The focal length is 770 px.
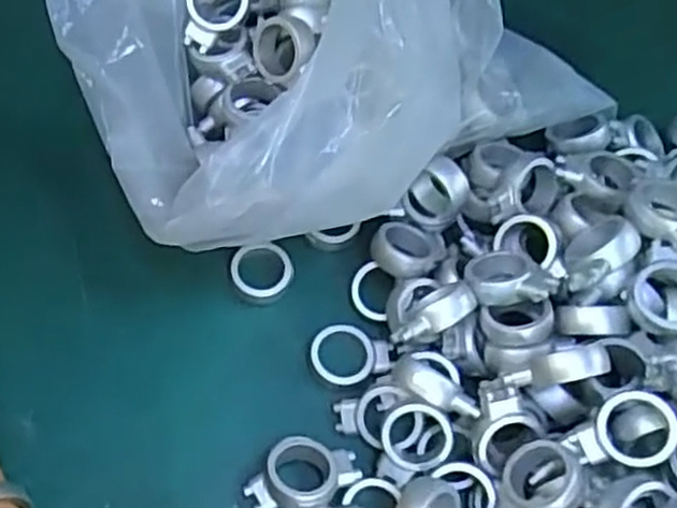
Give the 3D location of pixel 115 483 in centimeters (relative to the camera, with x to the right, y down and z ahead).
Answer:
(-8.5, 8.8, 28.7)

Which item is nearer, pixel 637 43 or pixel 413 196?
pixel 413 196

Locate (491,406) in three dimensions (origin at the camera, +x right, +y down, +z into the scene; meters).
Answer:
(0.054, 0.054, 0.280)

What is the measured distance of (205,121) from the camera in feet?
1.101

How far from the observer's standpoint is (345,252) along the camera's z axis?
0.337 metres

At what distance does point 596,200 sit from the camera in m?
0.323

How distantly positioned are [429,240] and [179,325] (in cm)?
11.1

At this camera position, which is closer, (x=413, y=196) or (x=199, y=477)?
(x=199, y=477)

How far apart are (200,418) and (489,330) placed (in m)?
0.118

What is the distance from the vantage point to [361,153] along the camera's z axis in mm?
273

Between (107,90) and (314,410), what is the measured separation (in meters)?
0.151

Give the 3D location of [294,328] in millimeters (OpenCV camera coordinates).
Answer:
(-18, 31, 318)

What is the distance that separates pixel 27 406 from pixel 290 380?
105 mm

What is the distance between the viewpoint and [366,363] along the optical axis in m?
0.311

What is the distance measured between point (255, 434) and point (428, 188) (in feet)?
0.407

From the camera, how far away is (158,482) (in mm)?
290

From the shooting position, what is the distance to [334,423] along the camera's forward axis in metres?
0.306

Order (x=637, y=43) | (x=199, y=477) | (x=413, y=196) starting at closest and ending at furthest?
1. (x=199, y=477)
2. (x=413, y=196)
3. (x=637, y=43)

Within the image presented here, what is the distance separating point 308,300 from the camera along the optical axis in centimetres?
32.5

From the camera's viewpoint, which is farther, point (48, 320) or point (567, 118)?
point (567, 118)

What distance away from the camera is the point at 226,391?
0.309 meters

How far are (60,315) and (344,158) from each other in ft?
0.449

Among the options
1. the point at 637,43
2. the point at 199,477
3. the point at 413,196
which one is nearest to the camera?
the point at 199,477
